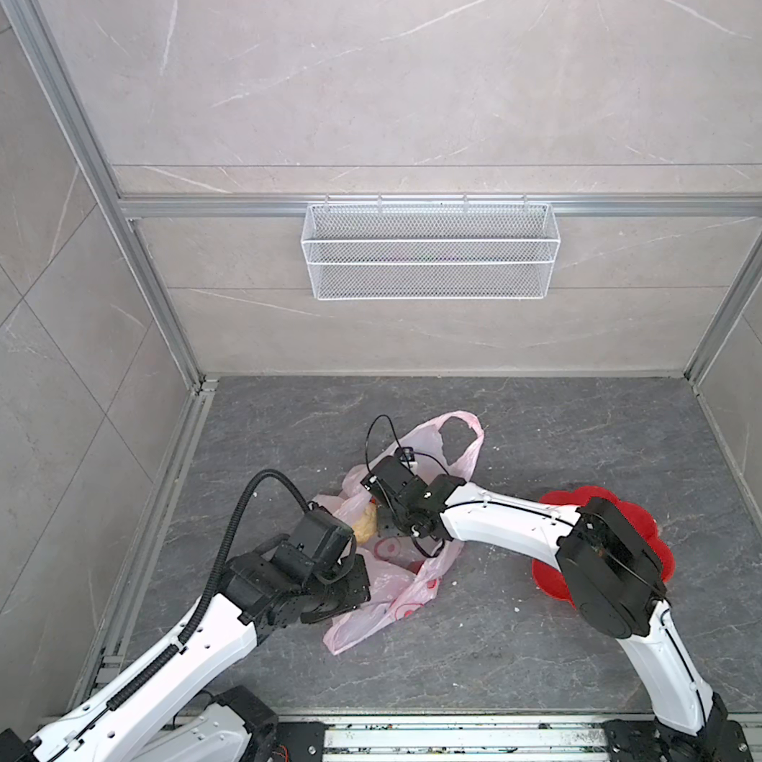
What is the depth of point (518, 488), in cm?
104.1
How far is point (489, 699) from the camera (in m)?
0.798
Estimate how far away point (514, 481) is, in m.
1.055
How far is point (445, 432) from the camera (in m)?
1.128
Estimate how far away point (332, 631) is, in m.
0.725
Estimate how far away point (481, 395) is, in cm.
120.3
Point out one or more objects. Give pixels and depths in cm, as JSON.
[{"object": "pink plastic bag", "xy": [406, 578], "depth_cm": 82.6}, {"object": "cream fake fruit", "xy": [366, 528], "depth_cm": 91.6}, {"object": "red flower-shaped bowl", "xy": [643, 522], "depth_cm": 95.1}]
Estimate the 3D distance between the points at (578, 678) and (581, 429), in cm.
50.9
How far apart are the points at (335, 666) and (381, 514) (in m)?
0.247
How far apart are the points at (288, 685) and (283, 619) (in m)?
0.337
